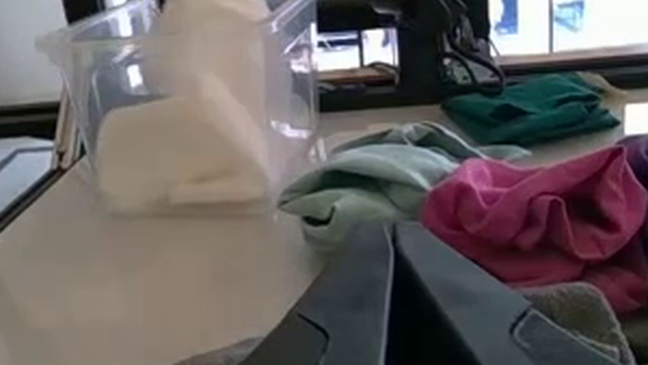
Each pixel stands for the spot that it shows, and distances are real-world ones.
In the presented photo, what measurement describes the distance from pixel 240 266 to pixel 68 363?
4.89 inches

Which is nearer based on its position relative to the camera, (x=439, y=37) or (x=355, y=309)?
(x=355, y=309)

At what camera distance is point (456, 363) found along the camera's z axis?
70 millimetres

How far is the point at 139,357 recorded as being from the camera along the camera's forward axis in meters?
0.397

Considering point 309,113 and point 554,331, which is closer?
point 554,331

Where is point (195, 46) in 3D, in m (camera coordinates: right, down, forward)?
(-0.094, -0.100, 0.506)

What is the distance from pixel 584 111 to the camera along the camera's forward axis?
0.604m

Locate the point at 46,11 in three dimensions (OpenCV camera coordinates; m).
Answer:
(-1.369, -0.845, 3.395)

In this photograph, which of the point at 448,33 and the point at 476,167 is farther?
the point at 448,33

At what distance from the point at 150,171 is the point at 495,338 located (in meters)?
0.510

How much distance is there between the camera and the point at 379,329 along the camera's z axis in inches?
2.80

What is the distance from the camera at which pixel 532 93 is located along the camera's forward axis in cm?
65.8

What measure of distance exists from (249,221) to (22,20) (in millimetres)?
3344

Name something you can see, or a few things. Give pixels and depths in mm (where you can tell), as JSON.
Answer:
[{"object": "white towel", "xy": [191, 85], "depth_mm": 524}, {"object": "transparent bin", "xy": [299, 33]}]

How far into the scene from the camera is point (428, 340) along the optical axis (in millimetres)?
79

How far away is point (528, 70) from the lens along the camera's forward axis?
0.788 meters

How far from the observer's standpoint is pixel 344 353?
66 millimetres

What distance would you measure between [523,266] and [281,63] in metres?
0.278
